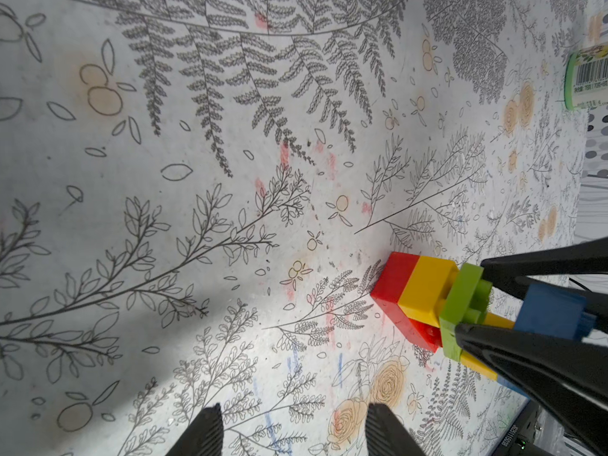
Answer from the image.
Question: What 3D move, in the hand's own frame, puts the fingertips on the small yellow plastic brick at pixel (434, 274)? Answer in millimetres. Answer in JSON. Count left and up and forward as positive.
Answer: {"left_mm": -77, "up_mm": 9, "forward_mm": 72}

